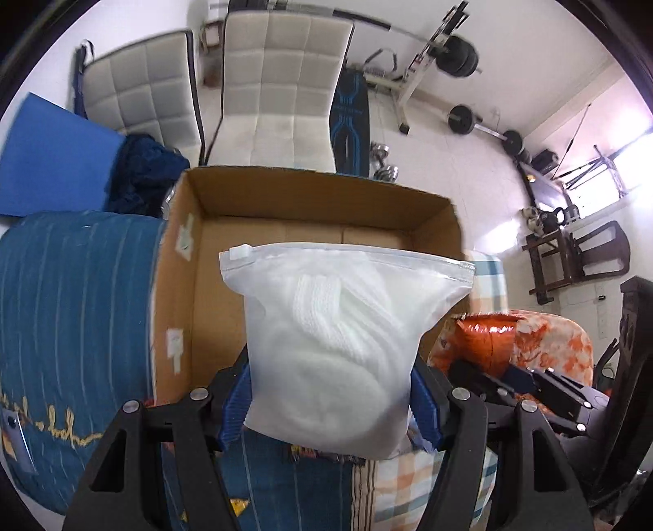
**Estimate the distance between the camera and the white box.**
I don't see any white box in this image.

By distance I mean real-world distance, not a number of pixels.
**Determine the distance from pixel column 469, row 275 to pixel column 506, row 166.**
2614 millimeters

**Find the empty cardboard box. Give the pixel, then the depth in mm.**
column 310, row 204, 304 millimeters

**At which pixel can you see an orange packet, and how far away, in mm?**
column 490, row 343, 122 millimeters

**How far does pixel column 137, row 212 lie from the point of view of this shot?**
526 millimeters

